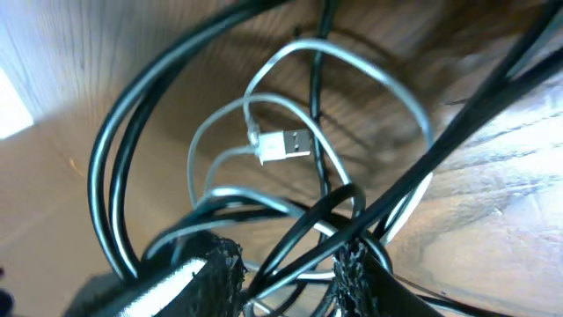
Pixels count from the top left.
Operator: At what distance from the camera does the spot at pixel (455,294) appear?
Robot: Maybe 155 mm.
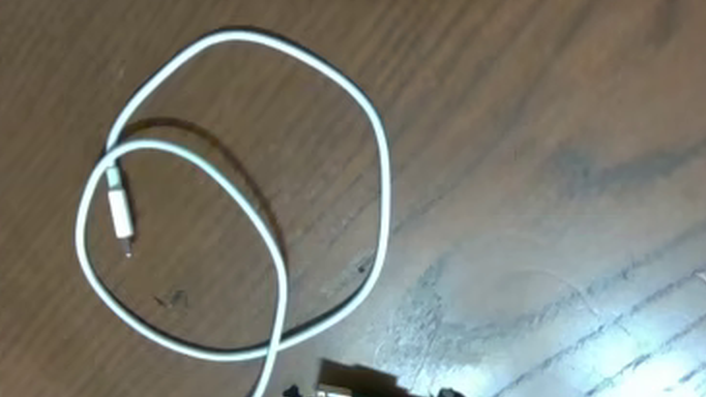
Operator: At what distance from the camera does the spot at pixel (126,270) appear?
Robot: Maybe 236 mm.
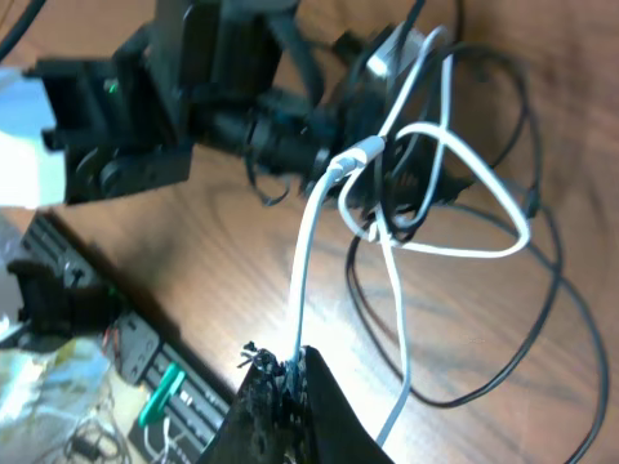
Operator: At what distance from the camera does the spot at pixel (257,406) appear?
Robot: Maybe 70 mm.
